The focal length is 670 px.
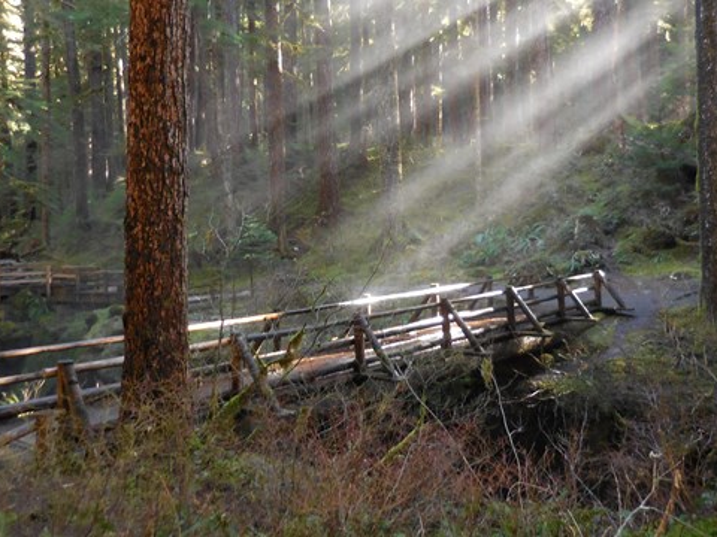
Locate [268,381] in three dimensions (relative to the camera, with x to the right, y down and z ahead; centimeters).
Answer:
(-114, 142, 844)

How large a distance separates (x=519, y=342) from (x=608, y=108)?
857 inches

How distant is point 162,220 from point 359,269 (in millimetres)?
16620

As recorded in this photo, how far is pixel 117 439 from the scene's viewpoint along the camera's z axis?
5703mm

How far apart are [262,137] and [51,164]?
41.1ft

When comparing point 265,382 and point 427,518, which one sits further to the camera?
point 265,382

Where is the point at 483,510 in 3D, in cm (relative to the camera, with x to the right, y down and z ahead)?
(102, 198, 549)

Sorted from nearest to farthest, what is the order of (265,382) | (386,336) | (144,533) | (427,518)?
(144,533) → (427,518) → (265,382) → (386,336)

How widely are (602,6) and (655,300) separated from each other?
16902 mm

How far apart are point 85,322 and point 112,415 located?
1522 cm

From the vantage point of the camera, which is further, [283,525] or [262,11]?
[262,11]

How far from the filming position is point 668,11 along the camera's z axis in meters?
32.4

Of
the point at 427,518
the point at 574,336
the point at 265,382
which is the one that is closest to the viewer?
the point at 427,518

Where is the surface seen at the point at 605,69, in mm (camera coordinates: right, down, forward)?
(11459, -9248, 31283)

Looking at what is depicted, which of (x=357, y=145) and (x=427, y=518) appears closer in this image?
(x=427, y=518)

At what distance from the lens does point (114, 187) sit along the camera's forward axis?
39900mm

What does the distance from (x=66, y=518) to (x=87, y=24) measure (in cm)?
2230

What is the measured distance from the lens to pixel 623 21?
32.7 metres

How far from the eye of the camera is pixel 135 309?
23.3ft

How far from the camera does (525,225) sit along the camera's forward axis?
24.4 metres

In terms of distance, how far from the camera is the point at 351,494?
16.0 ft

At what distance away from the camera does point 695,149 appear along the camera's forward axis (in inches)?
795

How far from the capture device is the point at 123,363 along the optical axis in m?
7.37
